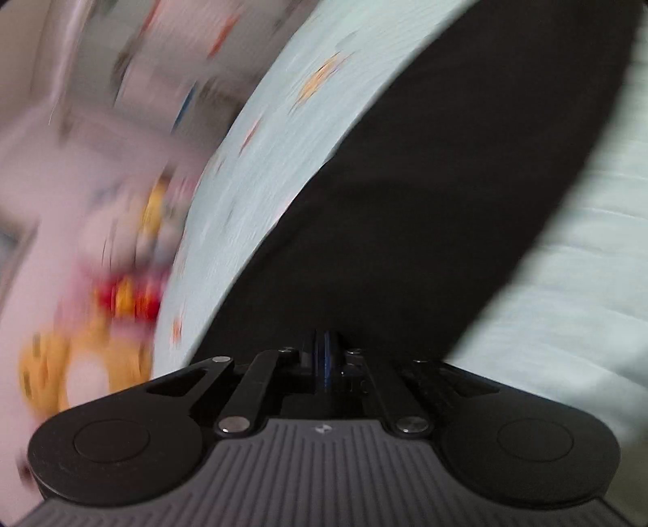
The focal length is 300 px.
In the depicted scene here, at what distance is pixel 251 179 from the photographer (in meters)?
0.414

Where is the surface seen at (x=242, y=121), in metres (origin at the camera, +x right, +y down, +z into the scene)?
(-0.289, -0.497, 0.938)

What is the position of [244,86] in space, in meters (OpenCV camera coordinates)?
(-0.596, -1.294, 1.865)

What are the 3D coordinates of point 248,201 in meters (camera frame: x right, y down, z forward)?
(-0.101, -0.083, 0.380)

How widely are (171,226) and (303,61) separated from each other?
97.3 cm

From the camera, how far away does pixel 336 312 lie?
148 mm

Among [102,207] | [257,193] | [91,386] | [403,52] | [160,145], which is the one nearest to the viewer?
[403,52]

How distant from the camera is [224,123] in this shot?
2.087m

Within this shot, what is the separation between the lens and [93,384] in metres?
0.725

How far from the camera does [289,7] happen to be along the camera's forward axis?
1.401 m

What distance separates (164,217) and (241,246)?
1088mm

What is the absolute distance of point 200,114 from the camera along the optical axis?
1.990 metres

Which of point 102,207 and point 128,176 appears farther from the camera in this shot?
point 128,176

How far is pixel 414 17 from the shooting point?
0.187 m

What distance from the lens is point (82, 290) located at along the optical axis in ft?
3.578

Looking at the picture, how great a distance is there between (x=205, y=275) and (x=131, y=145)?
2.149 m

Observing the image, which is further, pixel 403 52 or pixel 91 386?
pixel 91 386

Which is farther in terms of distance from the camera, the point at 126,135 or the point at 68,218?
the point at 126,135

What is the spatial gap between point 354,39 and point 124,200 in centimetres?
137.4

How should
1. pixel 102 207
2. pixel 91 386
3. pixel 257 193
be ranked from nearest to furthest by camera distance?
pixel 257 193, pixel 91 386, pixel 102 207

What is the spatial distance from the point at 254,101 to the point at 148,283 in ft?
3.148

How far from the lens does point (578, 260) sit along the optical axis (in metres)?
0.072

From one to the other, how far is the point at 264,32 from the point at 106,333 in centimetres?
195.5
